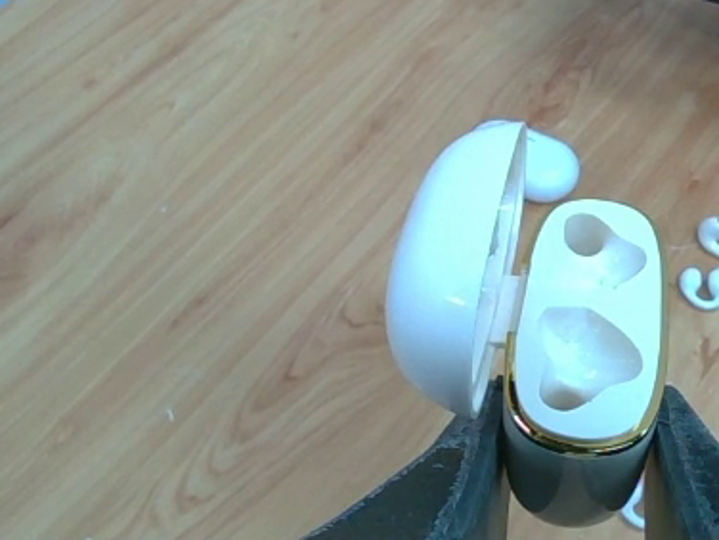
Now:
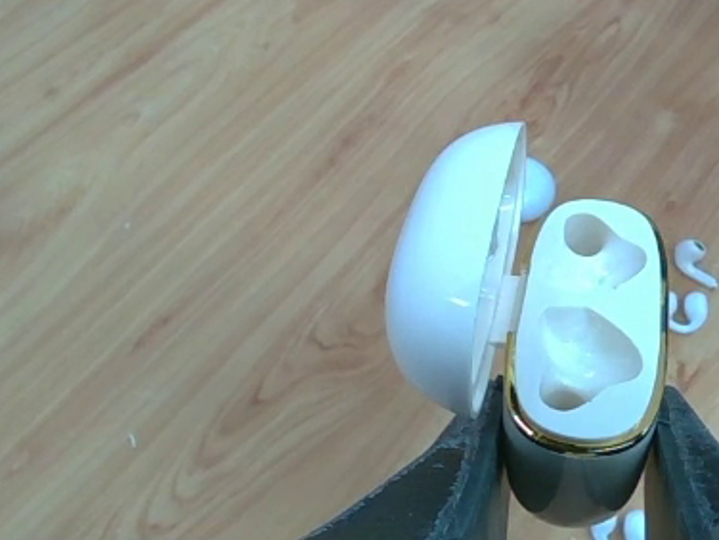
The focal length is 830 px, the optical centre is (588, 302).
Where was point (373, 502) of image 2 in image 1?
on the gripper
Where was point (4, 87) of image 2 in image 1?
[46, 79]
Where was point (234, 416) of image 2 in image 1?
[267, 391]
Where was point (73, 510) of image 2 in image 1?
[115, 481]
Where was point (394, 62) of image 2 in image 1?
[421, 48]
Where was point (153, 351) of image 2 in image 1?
[190, 329]
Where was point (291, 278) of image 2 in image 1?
[322, 259]
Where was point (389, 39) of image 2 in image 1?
[415, 26]
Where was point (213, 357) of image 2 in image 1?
[247, 335]
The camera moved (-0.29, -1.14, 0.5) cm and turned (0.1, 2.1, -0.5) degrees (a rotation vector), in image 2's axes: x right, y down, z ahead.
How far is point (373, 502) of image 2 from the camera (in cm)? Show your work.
In image 1: it moves with the camera, so can't triangulate
Depth ≈ 9.2 cm
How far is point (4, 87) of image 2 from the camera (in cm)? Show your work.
In image 1: (46, 79)
Lens distortion: too large to triangulate
Depth ≈ 48.1 cm
